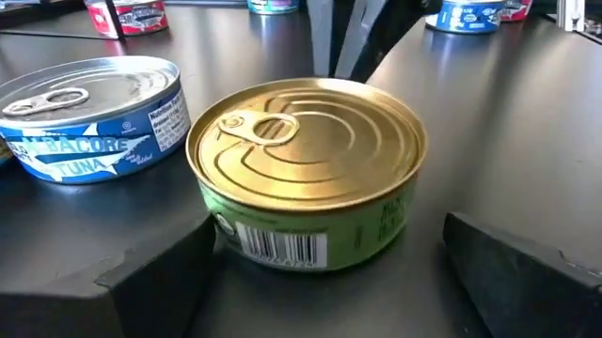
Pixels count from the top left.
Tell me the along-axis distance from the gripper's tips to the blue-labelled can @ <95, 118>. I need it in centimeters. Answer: 3.3 centimeters in the pointing direction.
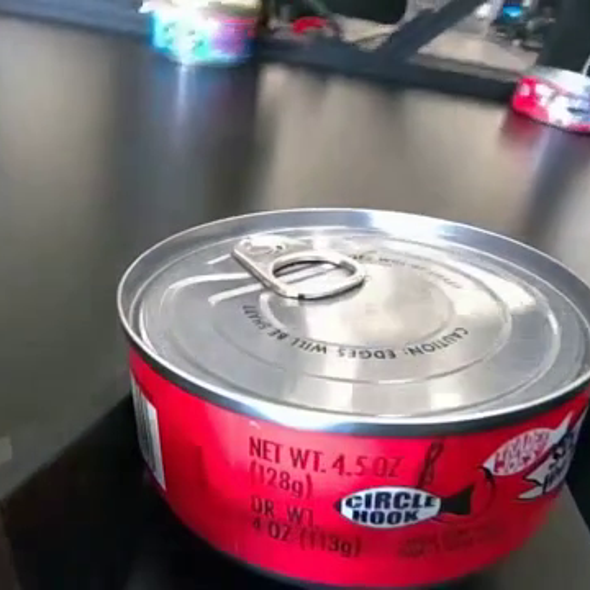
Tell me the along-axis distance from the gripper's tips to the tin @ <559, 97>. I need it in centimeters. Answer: 37.3 centimeters in the pointing direction.
